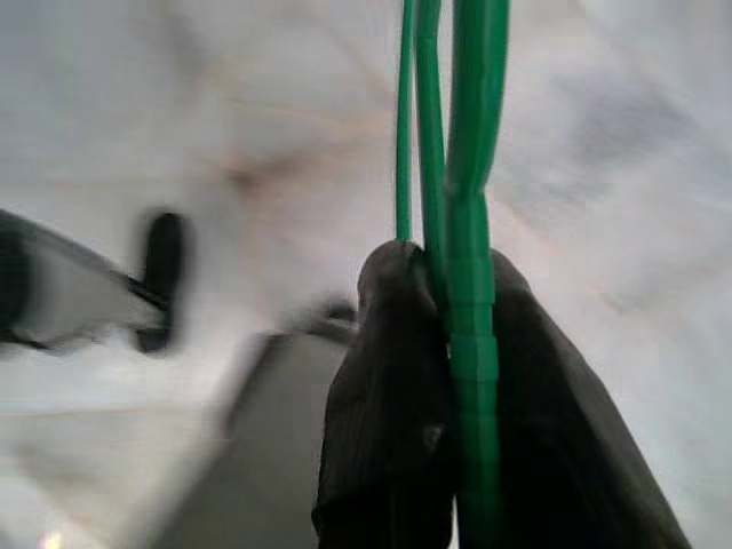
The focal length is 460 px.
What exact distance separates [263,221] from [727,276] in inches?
23.28

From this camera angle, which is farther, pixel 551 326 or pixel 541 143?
pixel 541 143

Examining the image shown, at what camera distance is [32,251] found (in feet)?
1.177

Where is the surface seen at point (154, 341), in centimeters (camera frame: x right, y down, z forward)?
(-28.2, 9.3, 60.8)

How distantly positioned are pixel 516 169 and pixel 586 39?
7.12 inches

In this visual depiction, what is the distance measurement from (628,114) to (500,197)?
0.614 feet

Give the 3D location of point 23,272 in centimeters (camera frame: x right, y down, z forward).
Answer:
(-26.6, 0.1, 35.2)

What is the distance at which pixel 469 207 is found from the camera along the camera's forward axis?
0.204 feet

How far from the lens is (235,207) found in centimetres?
60.2

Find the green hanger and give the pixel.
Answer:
(471, 230)

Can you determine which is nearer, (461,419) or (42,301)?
(461,419)

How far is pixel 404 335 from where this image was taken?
0.202ft

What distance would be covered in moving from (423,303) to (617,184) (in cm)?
60.4

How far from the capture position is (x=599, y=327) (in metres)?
0.587

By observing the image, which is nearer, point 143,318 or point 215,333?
point 143,318

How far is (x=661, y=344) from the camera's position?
585 millimetres

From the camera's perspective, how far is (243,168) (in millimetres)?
599

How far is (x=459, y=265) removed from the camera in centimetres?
6.2
